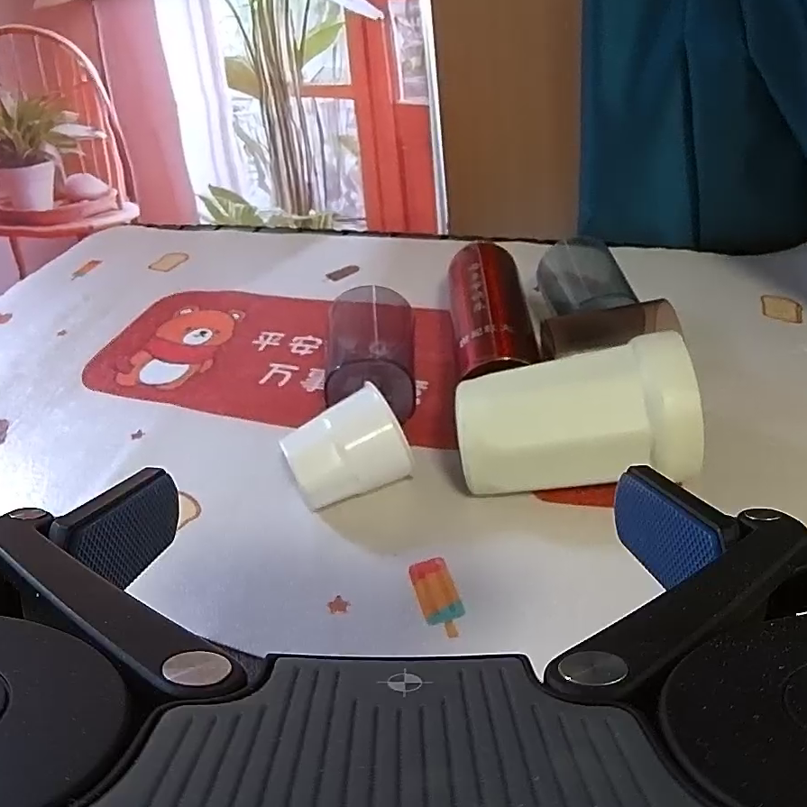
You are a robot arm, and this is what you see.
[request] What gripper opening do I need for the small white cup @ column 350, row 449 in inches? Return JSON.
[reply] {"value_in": 2.7}
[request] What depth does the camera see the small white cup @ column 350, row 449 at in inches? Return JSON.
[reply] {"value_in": 15.2}
